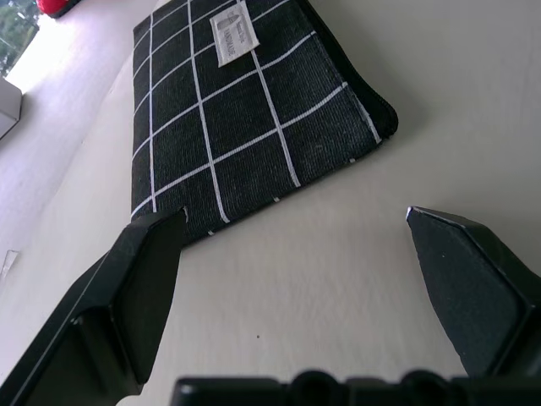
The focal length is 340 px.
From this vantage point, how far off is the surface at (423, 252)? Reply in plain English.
0.091 m from the camera.
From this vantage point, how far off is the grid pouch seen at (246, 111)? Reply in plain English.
0.158 m from the camera.
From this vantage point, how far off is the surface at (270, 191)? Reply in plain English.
0.137 m from the camera.
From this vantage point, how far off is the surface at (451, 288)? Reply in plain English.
0.078 m from the camera.
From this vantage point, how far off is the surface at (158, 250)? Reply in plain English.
0.076 m from the camera.
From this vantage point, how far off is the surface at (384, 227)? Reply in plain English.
0.114 m from the camera.
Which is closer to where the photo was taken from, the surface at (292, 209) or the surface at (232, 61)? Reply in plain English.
Pretty sure it's the surface at (292, 209).
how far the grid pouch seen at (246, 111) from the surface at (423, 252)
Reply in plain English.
Around 0.103 m, point to point.
